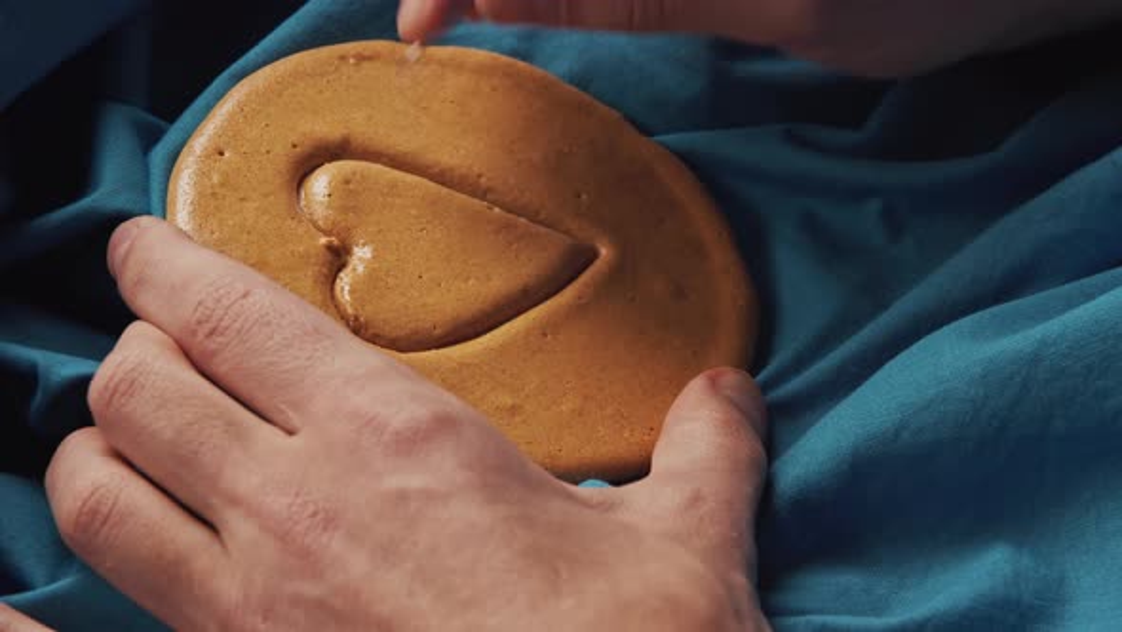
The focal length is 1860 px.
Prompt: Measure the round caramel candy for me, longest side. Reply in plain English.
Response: That's around 0.150 metres.

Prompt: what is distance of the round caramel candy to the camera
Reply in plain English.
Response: I'd estimate 0.476 metres.

